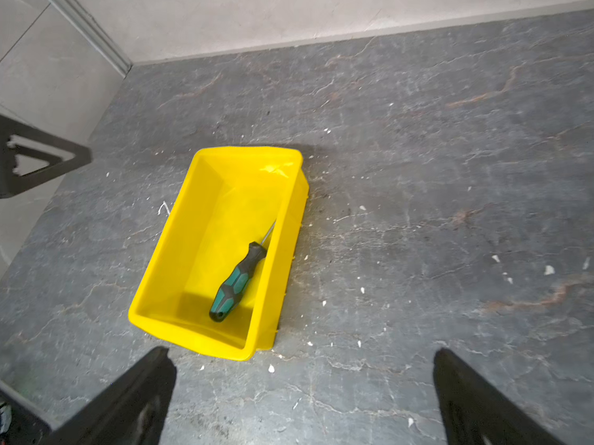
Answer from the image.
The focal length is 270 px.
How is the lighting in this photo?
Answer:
Fairly even, with soft shadows
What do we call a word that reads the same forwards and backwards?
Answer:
It is called a palindrome.
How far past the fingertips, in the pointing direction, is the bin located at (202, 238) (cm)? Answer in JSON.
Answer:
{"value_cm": 30.3}
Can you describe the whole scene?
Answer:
A wide grey surface with a veined stone pattern fills most of the view, with a pale wall along the back. An open yellow container stands left of the middle, holding a tool with a dark and teal handle. Blurry dark shapes reach in at the bottom and left edges.
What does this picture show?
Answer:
A yellow plastic bin with a screwdriver in it sits on a dark grey, marble-patterned surface, with dark gripper parts at the edges of the view.
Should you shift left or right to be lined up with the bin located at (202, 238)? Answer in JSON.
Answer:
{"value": "left"}
